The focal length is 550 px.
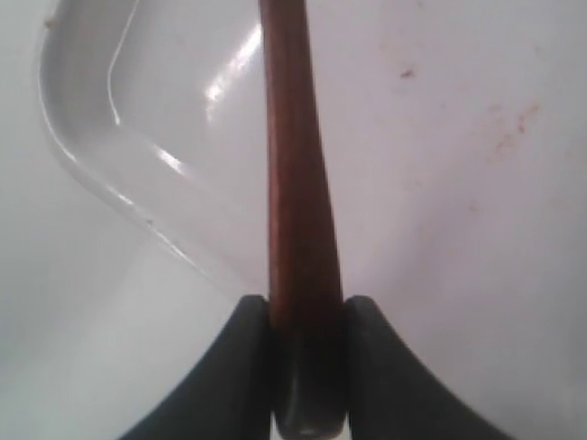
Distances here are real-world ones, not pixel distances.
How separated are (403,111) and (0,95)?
0.461 ft

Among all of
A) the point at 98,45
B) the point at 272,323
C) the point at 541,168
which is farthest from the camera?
the point at 98,45

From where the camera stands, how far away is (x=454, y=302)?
0.148 meters

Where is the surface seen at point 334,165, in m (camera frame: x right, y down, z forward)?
(0.011, -0.015, 0.153)

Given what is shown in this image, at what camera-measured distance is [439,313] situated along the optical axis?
5.88 inches

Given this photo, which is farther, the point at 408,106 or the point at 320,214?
the point at 408,106

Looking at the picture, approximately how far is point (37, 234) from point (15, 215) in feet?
0.038

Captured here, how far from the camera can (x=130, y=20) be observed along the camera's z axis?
17.1cm

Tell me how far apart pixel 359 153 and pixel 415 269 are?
35 mm

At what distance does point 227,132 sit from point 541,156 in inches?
3.38

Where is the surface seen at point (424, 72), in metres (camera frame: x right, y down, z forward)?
(0.034, -0.038, 0.142)

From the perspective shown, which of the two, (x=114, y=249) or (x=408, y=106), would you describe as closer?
(x=408, y=106)

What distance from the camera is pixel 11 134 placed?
0.643 feet

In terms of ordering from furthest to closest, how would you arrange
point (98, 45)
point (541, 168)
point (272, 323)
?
point (98, 45)
point (541, 168)
point (272, 323)

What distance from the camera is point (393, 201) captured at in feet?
0.490

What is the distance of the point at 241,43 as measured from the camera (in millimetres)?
159

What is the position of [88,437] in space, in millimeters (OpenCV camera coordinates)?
(-74, 78, 204)

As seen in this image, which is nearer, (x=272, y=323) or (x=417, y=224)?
(x=272, y=323)

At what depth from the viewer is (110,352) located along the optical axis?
19.4 cm

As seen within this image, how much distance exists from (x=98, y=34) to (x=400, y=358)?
5.49 inches

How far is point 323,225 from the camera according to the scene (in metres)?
0.113

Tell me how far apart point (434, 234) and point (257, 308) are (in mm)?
58

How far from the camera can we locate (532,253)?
0.457 ft
